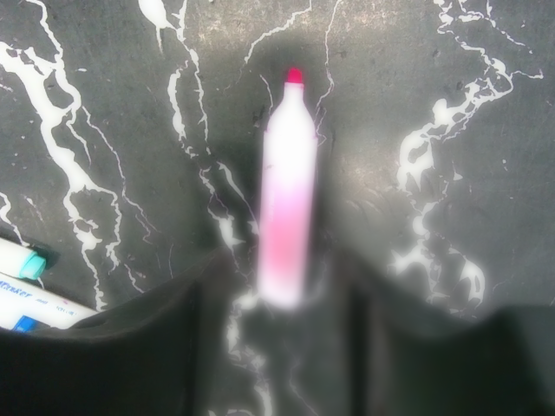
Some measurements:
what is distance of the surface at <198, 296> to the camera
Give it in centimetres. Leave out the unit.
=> 10.2
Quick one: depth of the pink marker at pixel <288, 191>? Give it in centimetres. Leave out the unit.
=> 13.0
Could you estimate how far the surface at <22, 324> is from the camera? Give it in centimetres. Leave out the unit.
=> 18.4
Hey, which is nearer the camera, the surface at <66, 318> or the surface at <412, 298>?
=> surface at <412, 298>
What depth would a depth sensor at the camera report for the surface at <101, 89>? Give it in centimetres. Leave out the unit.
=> 15.6
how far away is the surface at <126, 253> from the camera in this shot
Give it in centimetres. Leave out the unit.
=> 18.2
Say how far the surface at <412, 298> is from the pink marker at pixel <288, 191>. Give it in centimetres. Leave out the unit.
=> 5.7
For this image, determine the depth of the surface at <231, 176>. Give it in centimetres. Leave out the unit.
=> 16.8
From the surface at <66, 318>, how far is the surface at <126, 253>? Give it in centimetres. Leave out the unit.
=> 4.3
